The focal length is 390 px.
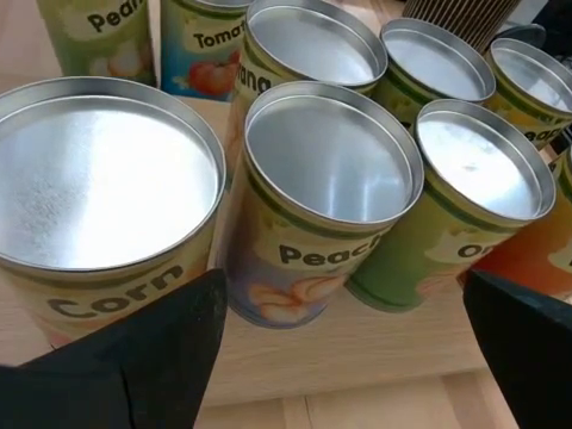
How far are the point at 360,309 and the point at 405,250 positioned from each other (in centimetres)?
6.0

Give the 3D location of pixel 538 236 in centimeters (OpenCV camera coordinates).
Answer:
(12.8, 1.1, 18.5)

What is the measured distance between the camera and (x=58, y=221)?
101 millimetres

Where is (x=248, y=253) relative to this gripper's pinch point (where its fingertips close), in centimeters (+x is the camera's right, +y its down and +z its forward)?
(-3.4, -0.4, 4.7)

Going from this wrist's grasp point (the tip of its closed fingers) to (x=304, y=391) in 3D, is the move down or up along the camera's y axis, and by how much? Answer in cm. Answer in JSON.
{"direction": "down", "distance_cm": 6.7}

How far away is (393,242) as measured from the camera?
0.575ft

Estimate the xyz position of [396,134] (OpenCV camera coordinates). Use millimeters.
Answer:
(45, -32, 153)

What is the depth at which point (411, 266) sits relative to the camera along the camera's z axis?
0.173 meters

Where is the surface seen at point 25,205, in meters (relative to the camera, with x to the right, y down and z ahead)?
(-0.064, -0.002, 0.101)

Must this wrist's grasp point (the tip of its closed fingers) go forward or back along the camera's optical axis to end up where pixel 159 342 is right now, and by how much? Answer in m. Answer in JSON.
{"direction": "back", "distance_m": 0.038}

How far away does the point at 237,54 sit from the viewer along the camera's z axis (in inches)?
11.32

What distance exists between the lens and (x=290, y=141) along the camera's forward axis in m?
0.138

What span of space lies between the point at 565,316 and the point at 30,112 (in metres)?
0.143

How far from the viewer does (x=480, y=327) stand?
0.310 ft

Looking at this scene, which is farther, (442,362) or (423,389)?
(423,389)

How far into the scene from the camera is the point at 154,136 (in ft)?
0.404

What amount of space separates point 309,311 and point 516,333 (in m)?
0.114

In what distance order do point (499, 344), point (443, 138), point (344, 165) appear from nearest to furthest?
point (499, 344), point (344, 165), point (443, 138)

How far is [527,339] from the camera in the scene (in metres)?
0.076

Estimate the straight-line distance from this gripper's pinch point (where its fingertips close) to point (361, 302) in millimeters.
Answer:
115

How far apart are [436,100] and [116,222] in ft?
0.457

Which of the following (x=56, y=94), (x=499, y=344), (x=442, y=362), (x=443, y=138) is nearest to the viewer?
(x=499, y=344)

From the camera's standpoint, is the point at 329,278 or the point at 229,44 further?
the point at 229,44

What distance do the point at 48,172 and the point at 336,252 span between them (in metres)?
0.090

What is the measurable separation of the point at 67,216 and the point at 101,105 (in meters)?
0.040

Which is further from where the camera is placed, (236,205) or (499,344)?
(236,205)

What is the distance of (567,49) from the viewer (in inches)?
104.73
